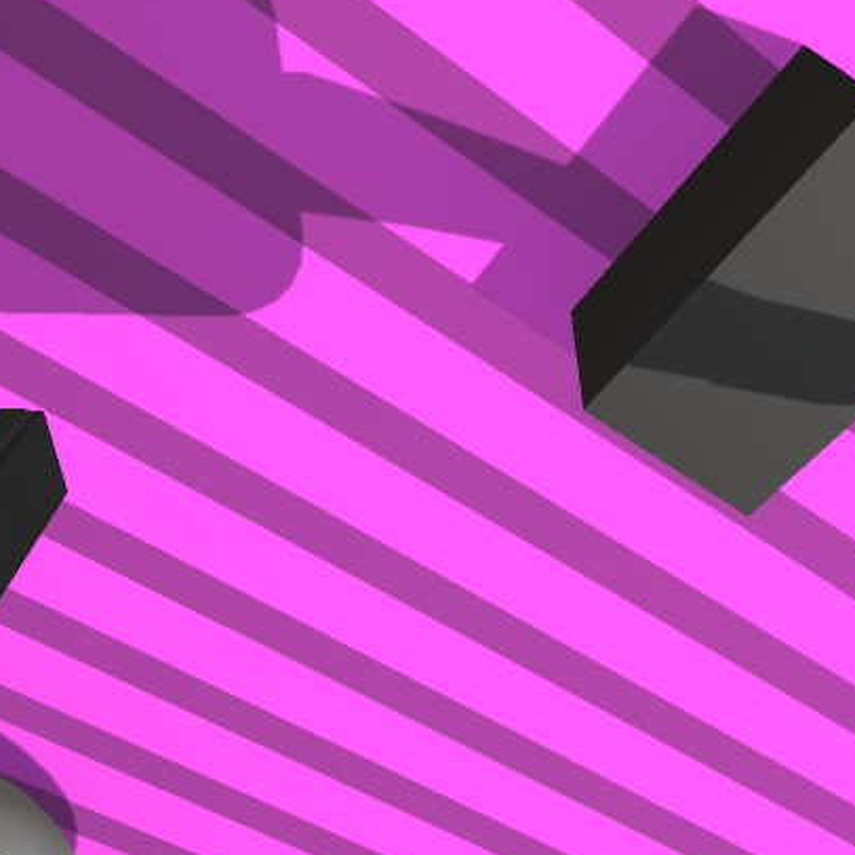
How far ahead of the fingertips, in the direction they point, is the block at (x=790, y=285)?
0.6 inches

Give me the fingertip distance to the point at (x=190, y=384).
2.6 inches

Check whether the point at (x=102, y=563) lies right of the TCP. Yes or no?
no

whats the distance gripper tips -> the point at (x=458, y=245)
1.7 inches

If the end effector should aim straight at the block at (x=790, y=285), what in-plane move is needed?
right 1.3 inches; up 0.5 inches

